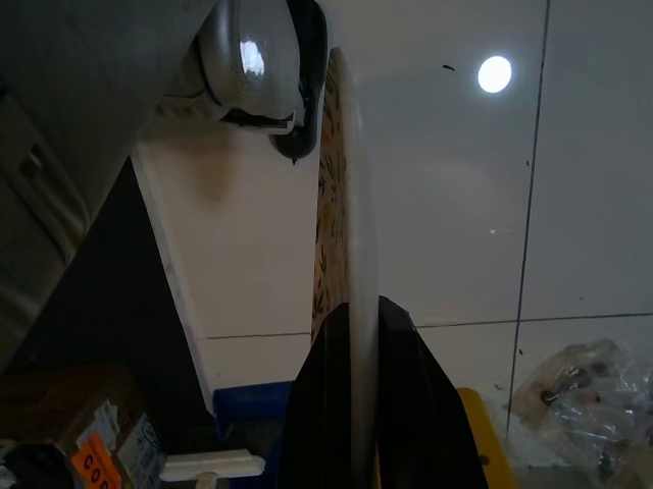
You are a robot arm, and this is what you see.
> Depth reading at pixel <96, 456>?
roughly 66.2 cm
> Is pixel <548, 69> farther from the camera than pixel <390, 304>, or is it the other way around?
pixel <548, 69>
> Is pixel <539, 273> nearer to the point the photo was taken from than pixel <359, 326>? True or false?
false
